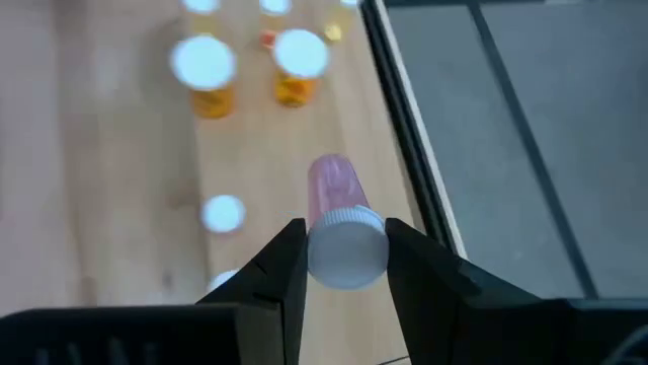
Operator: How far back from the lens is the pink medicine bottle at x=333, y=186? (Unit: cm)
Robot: 13 cm
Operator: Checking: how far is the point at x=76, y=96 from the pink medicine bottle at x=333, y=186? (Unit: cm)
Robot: 33 cm
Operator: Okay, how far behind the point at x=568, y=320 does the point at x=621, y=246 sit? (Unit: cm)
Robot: 139 cm
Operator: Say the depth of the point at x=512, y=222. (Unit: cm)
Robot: 135 cm
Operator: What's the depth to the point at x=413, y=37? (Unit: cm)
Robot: 152 cm
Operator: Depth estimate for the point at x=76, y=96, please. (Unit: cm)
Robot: 33 cm
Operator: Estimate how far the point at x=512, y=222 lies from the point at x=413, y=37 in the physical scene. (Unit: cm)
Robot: 92 cm
